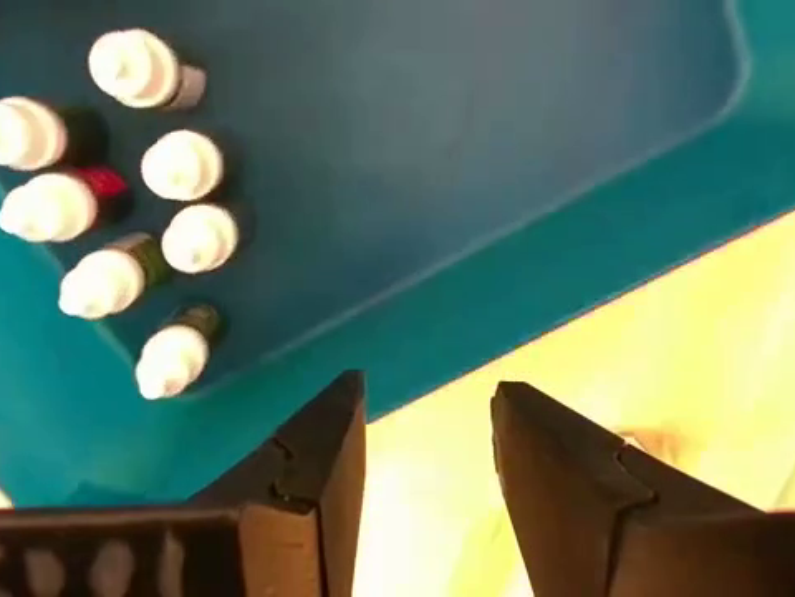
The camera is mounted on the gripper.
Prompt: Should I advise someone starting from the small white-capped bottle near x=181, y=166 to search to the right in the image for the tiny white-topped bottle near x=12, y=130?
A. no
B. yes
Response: A

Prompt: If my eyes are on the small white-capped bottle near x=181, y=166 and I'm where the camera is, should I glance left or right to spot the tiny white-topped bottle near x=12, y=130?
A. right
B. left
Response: B

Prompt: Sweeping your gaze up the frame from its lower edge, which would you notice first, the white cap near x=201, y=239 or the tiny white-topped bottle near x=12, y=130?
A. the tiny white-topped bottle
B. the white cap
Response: B

